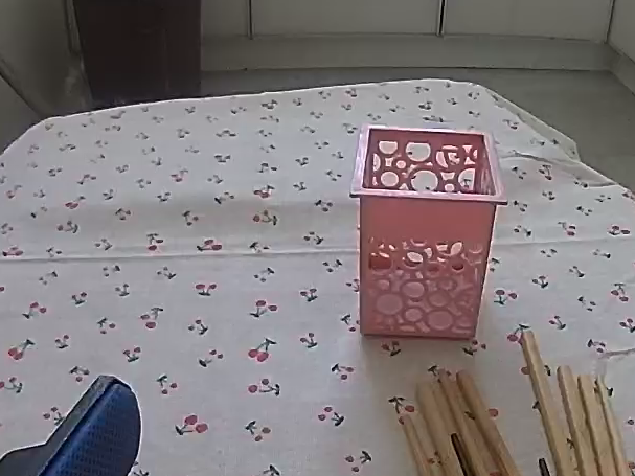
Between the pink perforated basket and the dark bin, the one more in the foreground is the pink perforated basket.
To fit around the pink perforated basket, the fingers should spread 67 millimeters.
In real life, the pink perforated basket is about 121 millimeters long.
